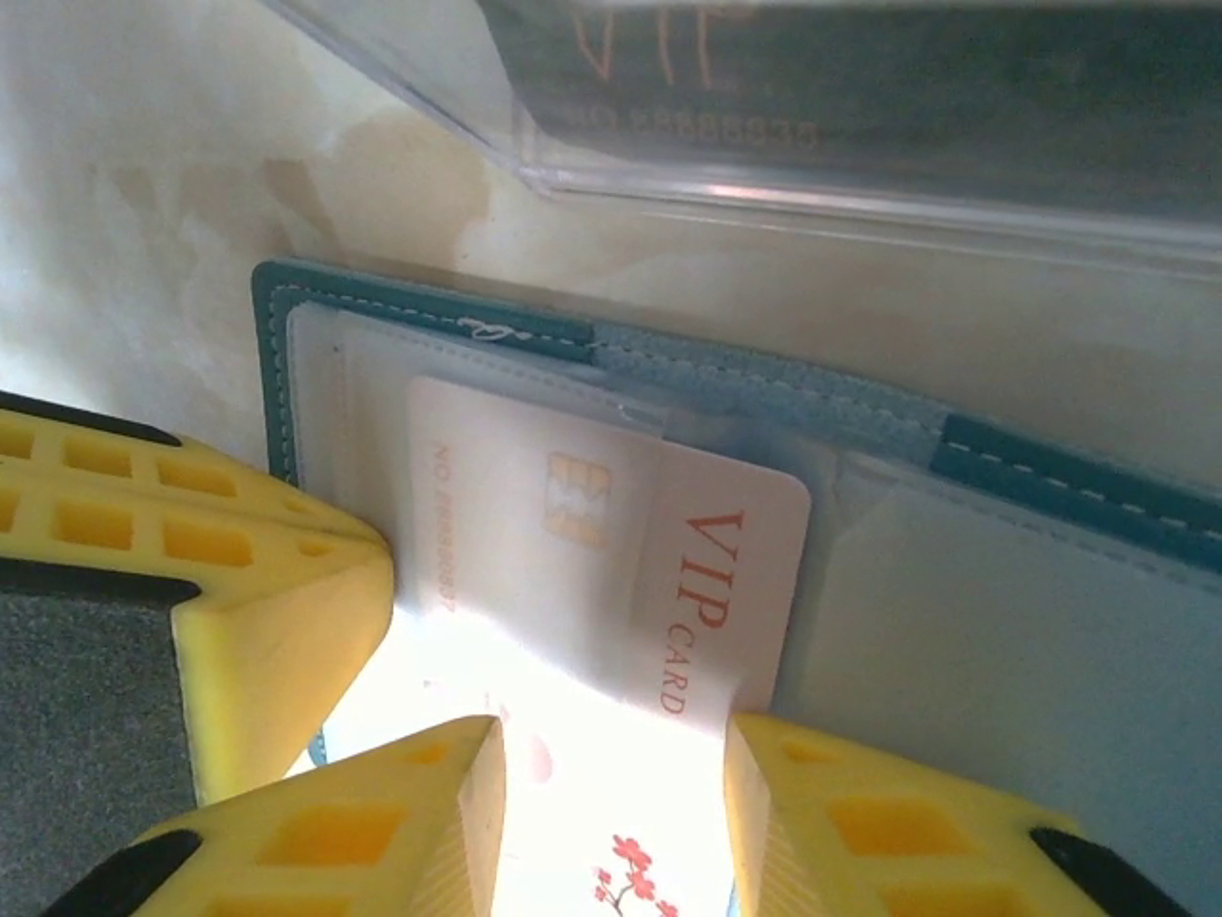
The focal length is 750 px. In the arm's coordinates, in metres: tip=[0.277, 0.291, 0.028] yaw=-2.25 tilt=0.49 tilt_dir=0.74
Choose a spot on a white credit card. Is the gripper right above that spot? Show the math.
White credit card: at (573, 554)
Where the gripper would land: (644, 711)
Error right in the picture ≈ -0.011 m
Error up in the picture ≈ 0.021 m
Picture right, in the arm's axes = (cos(yaw), sin(yaw)) = (cos(-2.25), sin(-2.25)) = (-0.628, -0.778)
Picture up, in the arm's axes = (-sin(yaw), cos(yaw)) = (0.778, -0.628)
Move = error right × picture right + error up × picture up = -0.011 × (-0.628, -0.778) + 0.021 × (0.778, -0.628) = (0.023, -0.005) m
Target = tip + move = (0.277, 0.291) + (0.023, -0.005) = (0.300, 0.286) m
Distance to move = √(0.023² + (-0.005)²) = 0.024 m
Lined up (within 0.02 m)? 0.024 ≥ 0.02, so no
